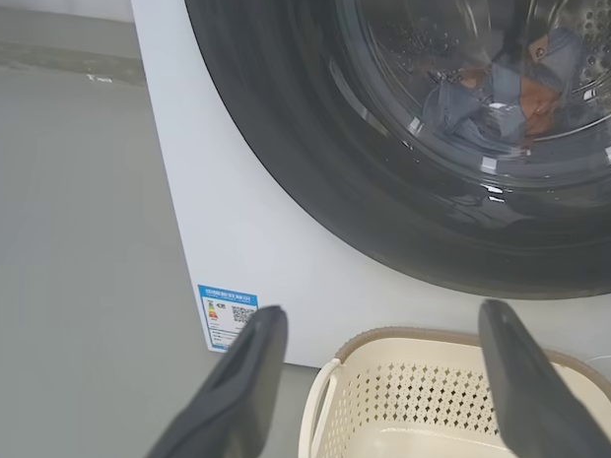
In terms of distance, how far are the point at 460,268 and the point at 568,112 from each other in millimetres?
165

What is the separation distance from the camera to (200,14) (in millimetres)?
345

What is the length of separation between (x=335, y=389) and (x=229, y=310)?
0.522 feet

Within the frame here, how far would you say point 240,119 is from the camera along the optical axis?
377 mm

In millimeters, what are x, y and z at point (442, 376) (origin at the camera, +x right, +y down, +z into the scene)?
(146, 159, 505)

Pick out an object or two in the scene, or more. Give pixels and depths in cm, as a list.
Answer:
- basket (407, 380): 51.6 cm
- washing machine door (260, 83): 35.7 cm

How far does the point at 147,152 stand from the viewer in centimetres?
98.4

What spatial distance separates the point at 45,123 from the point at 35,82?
24.2 centimetres

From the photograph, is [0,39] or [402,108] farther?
[0,39]

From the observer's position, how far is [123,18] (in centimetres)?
131.7

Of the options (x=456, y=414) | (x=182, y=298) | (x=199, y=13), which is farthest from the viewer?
(x=182, y=298)

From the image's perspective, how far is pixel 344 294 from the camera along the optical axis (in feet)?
1.637

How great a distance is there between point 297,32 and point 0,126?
0.939 meters

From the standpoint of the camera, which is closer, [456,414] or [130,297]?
[456,414]

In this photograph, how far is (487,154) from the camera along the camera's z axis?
41.1 cm

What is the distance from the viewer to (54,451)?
538 millimetres

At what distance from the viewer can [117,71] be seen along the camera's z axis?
1.198 meters

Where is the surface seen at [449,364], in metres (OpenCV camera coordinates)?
(0.151, 0.143, 0.495)
